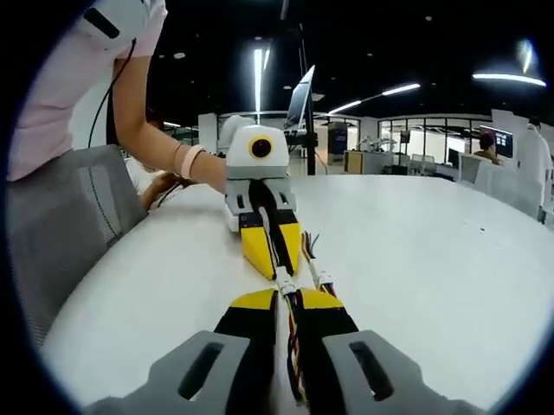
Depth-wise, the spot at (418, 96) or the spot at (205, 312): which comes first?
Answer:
the spot at (205, 312)
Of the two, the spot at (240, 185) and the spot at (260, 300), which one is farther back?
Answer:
the spot at (240, 185)
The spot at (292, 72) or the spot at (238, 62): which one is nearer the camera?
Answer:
the spot at (238, 62)
